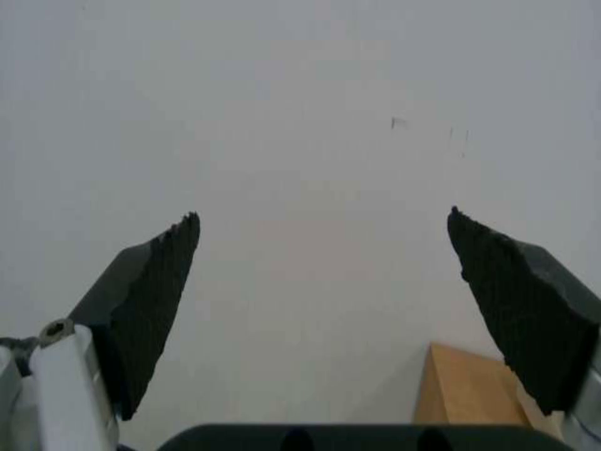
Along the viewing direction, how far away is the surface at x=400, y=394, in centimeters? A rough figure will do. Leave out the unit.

54

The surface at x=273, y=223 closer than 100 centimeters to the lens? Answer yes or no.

yes

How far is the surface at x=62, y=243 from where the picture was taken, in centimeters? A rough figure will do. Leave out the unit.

65

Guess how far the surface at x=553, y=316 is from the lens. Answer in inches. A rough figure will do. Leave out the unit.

3

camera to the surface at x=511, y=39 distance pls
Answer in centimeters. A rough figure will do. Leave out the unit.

39

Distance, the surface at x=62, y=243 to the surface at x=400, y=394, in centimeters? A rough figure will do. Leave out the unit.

72

